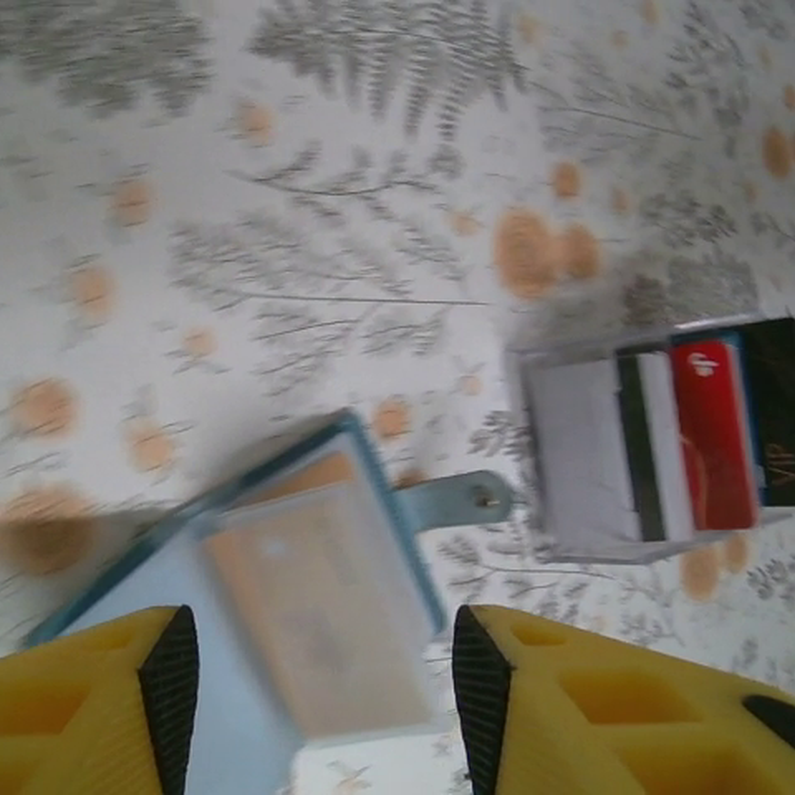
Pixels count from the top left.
If the hand keeps moving straight where it points, how far until the fingertips are level with the red card located at (708, 368)? Round it. Reply in plain English. Answer: In the gripper's forward direction, the gap from the tips to the red card located at (708, 368) measures 8 inches.
Operator check: the red card located at (708, 368) left or right of TCP? Reply in plain English. Answer: Horizontally, the red card located at (708, 368) is offset from the gripper to the right.
